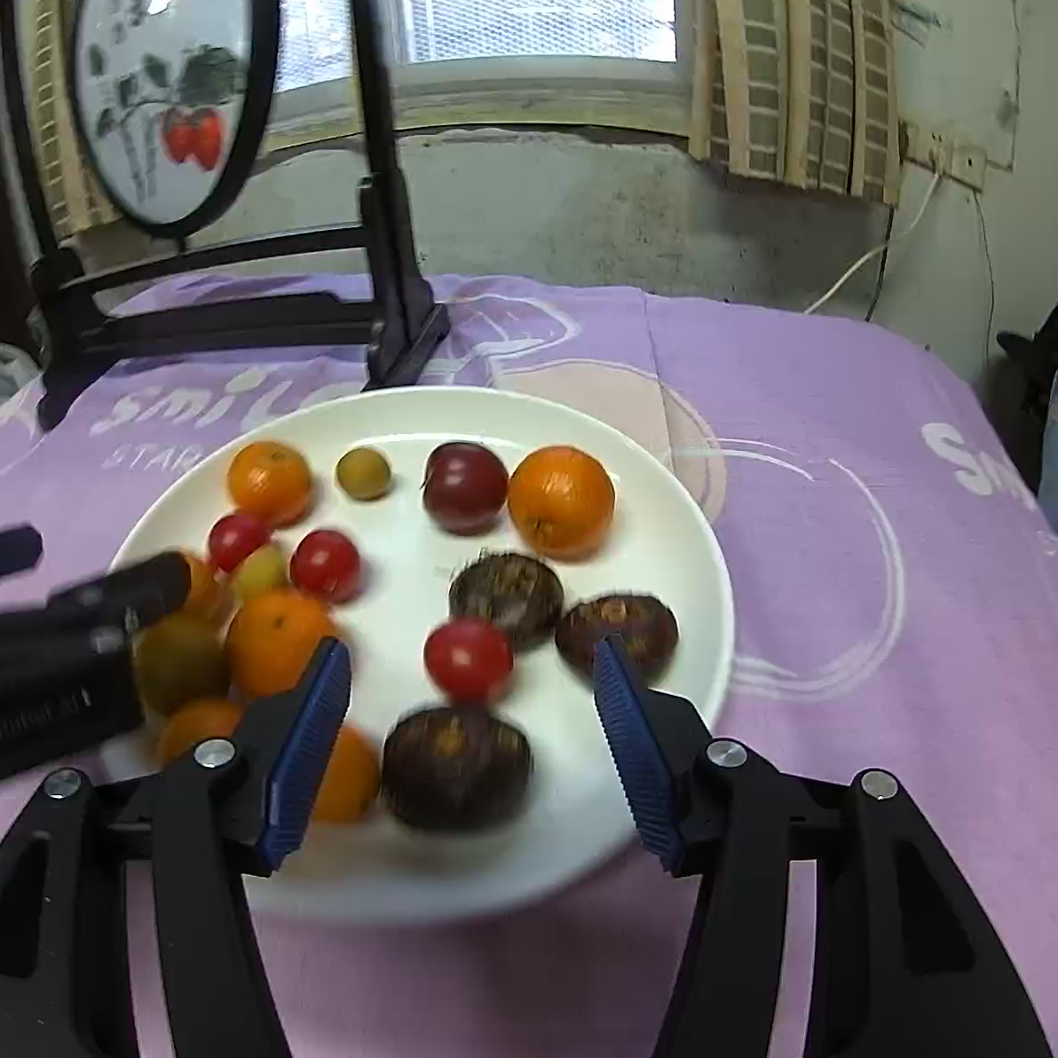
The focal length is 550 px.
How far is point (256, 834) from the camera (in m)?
0.062
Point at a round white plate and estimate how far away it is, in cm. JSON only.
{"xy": [374, 872], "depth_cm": 13.5}
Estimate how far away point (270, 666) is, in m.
0.168
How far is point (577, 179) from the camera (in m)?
0.782
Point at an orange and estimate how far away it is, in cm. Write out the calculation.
Pixel: (561, 491)
Opposite edges: (509, 483), (609, 520)
Size in the image = √((609 − 509)² + (520 − 483)²) = 107 px
True size ≈ 4.3 cm
Depth = focal length × true size ÷ size in the image = 550 × 4.3 ÷ 107 = 22.1 cm
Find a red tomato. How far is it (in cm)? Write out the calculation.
Pixel: (468, 655)
Opposite edges: (423, 661), (512, 661)
Size in the image = 512 − 423 = 89 px
True size ≈ 2.9 cm
Depth = focal length × true size ÷ size in the image = 550 × 2.9 ÷ 89 = 17.9 cm
